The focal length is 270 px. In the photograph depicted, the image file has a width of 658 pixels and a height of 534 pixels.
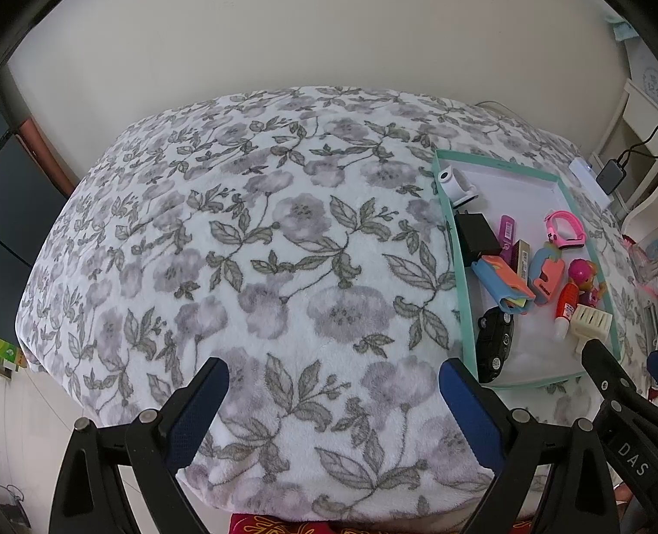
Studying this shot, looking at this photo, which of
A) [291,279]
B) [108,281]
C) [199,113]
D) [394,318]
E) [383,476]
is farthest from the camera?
[199,113]

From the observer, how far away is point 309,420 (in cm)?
19.9

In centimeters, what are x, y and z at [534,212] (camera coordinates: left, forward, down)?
(-28.8, 28.7, -8.3)

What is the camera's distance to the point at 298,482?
0.551 feet

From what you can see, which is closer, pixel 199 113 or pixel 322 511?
pixel 322 511

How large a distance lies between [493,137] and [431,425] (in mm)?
473

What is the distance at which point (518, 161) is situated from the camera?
0.345m

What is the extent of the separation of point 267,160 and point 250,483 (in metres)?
0.398

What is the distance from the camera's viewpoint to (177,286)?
0.897 feet

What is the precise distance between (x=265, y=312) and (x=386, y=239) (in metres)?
0.148

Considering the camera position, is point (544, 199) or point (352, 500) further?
point (544, 199)

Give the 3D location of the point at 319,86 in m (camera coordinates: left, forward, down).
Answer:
(0.022, 0.487, -0.398)

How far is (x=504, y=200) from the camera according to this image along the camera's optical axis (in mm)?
299

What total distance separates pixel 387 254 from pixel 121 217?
435 mm

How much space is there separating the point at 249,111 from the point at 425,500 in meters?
0.651

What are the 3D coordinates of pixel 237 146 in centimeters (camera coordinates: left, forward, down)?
(15.4, 39.8, -20.7)

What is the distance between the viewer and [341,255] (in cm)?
27.6

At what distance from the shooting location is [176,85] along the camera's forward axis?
1.722ft

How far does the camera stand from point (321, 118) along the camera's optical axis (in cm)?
40.9

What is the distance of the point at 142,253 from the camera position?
12.02 inches

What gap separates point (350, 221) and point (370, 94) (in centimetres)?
34.7

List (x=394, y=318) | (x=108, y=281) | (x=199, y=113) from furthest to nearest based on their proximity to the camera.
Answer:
(x=199, y=113)
(x=108, y=281)
(x=394, y=318)

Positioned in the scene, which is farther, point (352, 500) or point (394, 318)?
point (394, 318)
